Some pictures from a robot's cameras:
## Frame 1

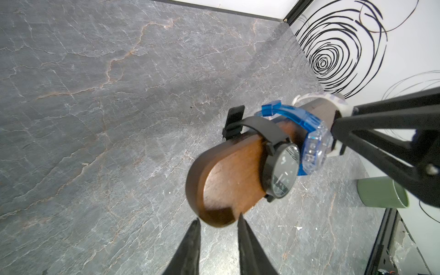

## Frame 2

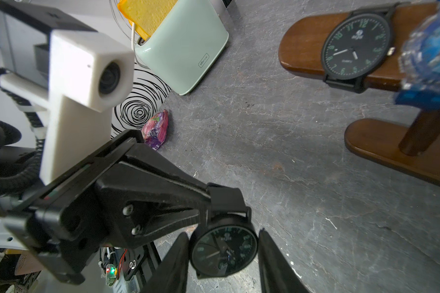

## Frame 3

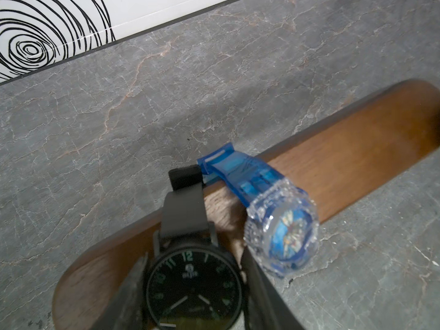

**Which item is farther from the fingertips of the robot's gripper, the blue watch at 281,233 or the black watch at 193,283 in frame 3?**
the blue watch

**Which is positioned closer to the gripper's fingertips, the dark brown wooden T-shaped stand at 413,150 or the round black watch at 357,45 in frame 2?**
the round black watch

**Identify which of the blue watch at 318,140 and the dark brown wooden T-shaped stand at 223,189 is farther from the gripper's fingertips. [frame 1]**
the blue watch

